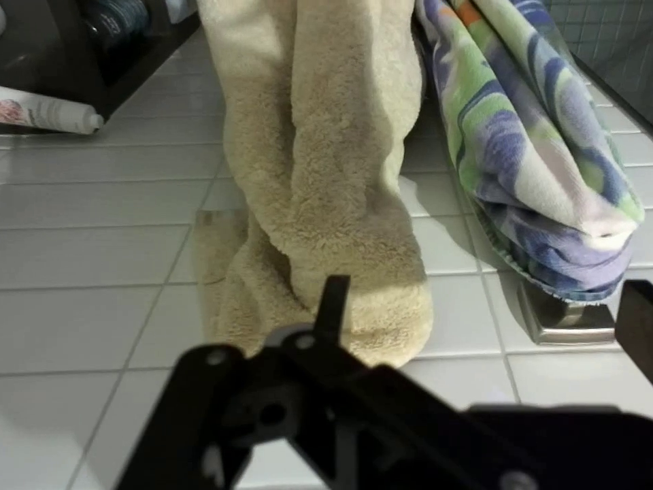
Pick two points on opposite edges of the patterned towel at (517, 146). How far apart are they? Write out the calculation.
Physical span ≈ 10.6 cm
Opposite edges: (455, 174), (596, 112)
Span in the image = √((596 - 455)² + (174 - 112)²) = 154 px
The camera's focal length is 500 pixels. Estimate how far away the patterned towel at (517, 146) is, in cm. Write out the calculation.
Distance from the camera = focal length · physical span / span in the image = 500 · 10.6 / 154 = 34.4 cm
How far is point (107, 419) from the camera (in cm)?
26.5
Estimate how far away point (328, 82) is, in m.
0.307
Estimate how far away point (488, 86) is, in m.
0.369
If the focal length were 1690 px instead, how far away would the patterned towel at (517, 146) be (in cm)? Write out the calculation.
Distance from the camera = focal length · physical span / span in the image = 1690 · 10.6 / 154 = 116.3 cm
